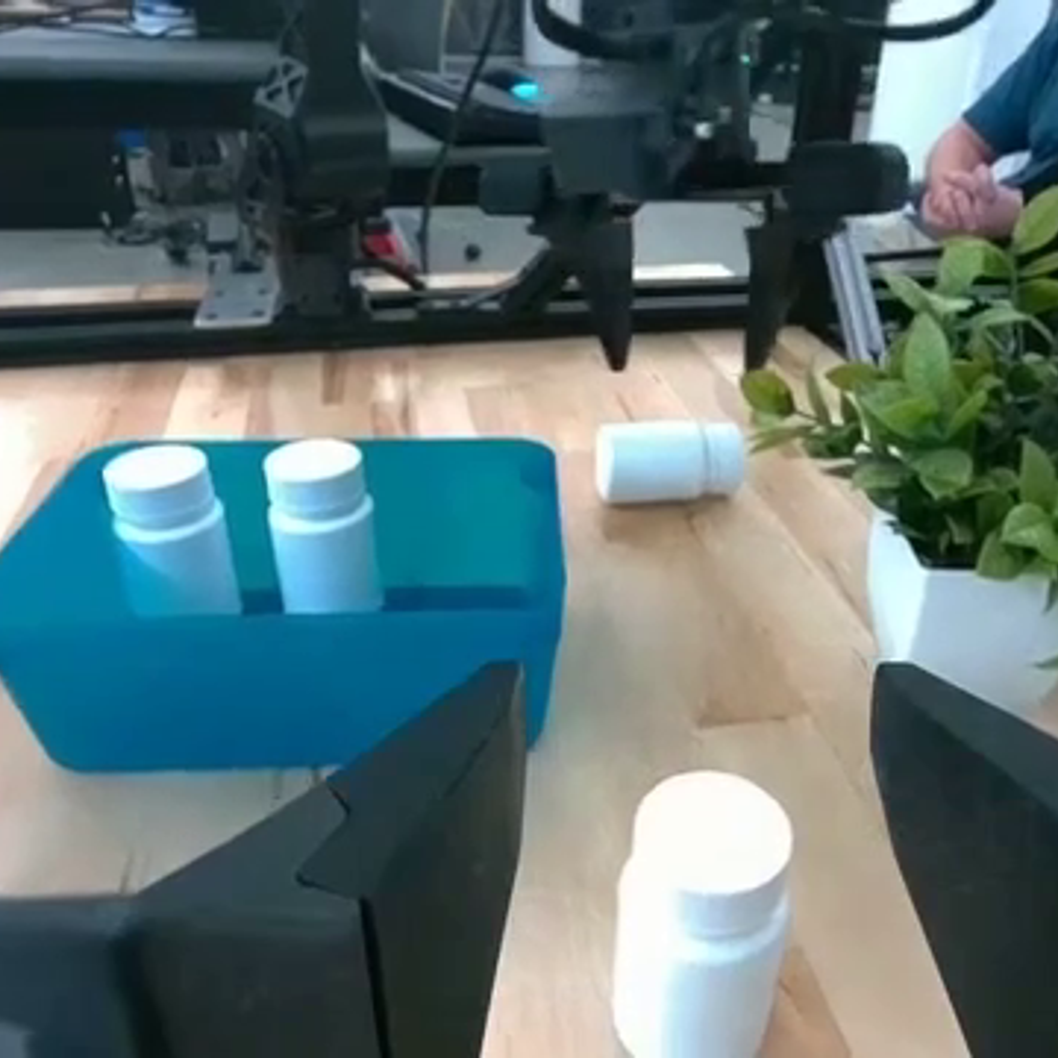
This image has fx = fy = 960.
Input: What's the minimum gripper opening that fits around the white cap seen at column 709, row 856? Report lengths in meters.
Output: 0.034 m.
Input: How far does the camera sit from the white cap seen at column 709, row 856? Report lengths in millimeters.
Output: 209 mm.
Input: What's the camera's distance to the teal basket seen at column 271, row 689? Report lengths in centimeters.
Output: 29.9 cm.
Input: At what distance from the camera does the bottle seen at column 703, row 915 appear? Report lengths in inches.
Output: 8.1 in.
